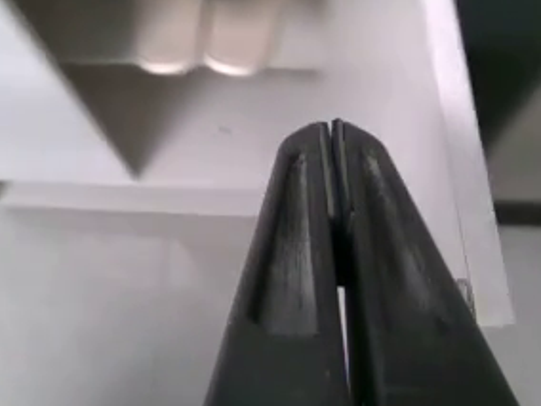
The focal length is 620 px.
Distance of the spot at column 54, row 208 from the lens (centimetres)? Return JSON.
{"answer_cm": 114.3}
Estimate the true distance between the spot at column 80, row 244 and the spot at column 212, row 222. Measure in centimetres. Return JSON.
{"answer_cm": 23.9}
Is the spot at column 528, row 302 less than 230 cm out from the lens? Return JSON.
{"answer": true}
